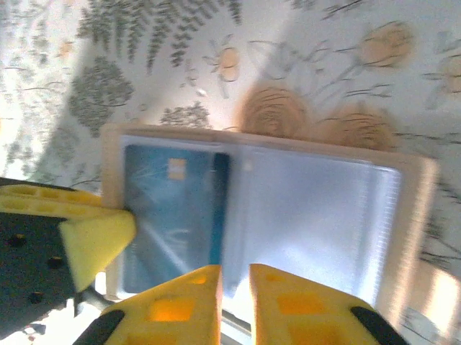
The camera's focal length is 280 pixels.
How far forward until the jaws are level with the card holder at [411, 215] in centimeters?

2.1 cm

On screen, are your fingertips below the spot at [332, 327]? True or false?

false

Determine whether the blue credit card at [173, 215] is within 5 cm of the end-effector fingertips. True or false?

false

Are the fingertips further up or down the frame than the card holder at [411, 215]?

down

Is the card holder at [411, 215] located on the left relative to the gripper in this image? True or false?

false

